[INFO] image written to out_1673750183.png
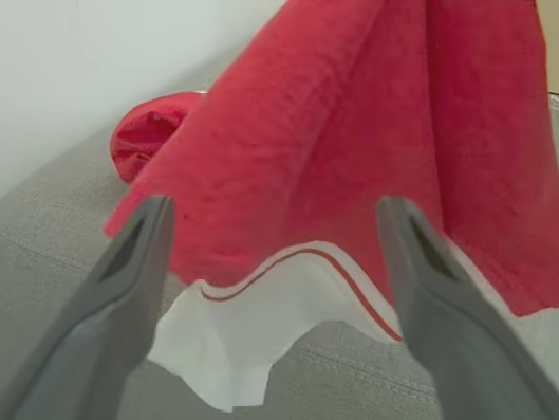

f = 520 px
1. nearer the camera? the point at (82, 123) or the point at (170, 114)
the point at (170, 114)
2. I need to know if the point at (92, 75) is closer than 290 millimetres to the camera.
no
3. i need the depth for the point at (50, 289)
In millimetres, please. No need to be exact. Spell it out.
four hundred fifty-three millimetres
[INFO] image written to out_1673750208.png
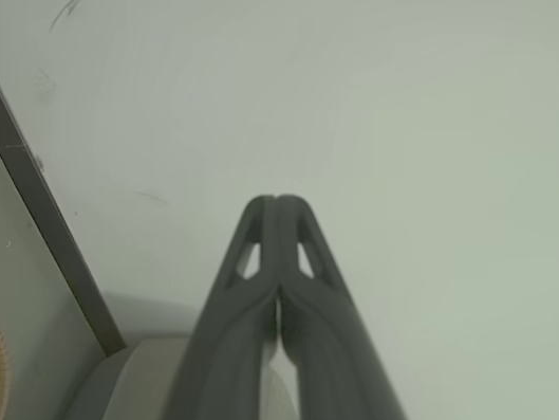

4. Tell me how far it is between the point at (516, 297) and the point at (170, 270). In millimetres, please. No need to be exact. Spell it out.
five hundred four millimetres
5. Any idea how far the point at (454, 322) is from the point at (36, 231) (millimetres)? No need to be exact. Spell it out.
six hundred thirty-eight millimetres
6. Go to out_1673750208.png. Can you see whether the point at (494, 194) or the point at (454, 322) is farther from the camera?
the point at (454, 322)
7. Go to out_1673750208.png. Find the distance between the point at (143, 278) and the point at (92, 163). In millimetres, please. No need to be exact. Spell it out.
two hundred twenty-one millimetres
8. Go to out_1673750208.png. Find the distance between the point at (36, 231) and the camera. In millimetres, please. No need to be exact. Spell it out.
seven hundred sixty-eight millimetres
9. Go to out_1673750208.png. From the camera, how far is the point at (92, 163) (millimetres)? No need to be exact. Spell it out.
six hundred eighty-one millimetres
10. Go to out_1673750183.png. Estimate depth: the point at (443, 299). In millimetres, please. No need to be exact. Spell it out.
ninety-one millimetres
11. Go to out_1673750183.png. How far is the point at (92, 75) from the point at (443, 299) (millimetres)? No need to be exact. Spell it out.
six hundred forty-four millimetres
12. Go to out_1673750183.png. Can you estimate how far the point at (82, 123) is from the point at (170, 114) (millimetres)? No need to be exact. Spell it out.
two hundred ninety-seven millimetres
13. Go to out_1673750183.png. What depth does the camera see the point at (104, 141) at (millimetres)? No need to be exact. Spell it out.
five hundred seventy millimetres
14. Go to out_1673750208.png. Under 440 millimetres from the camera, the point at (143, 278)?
no
